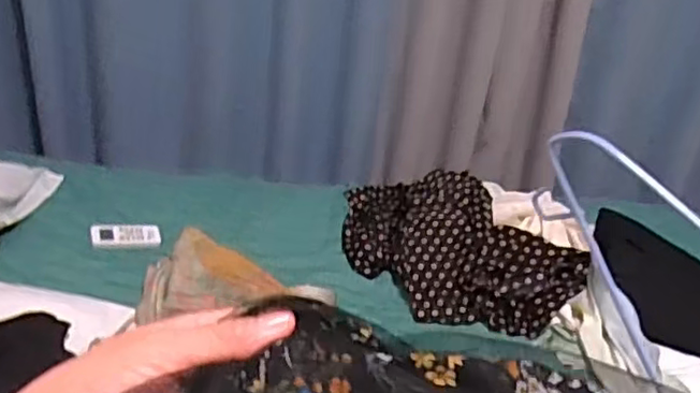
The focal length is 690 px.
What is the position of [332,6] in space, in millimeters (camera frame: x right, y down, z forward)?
(-50, -533, 1944)

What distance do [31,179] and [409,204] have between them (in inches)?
31.55

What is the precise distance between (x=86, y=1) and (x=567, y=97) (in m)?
1.388

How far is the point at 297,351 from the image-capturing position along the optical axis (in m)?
0.280

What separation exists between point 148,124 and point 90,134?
0.182m

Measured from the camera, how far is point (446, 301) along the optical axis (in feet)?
4.116

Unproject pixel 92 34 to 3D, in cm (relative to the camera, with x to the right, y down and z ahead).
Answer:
(-76.0, -47.8, 204.2)

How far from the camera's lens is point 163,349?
0.271 metres

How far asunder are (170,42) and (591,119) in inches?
55.59

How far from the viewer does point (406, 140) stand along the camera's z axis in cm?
211.9

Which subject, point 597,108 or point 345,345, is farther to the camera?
point 597,108

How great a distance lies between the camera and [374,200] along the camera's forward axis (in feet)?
4.926

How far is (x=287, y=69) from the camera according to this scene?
204.3 cm

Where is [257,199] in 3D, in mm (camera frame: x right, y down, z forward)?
(-208, 6, 1547)

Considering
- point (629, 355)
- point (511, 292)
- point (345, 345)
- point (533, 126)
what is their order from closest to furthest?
point (345, 345) → point (629, 355) → point (511, 292) → point (533, 126)

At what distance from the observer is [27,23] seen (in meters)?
1.946

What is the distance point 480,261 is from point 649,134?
134.7 cm

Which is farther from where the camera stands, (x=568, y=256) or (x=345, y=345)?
(x=568, y=256)

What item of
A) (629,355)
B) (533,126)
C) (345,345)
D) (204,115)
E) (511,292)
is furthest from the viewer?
(204,115)

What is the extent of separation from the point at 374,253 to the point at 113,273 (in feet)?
1.692

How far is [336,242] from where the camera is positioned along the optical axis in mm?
1410

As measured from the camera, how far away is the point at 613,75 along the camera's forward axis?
2.283m

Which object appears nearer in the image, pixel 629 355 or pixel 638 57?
pixel 629 355
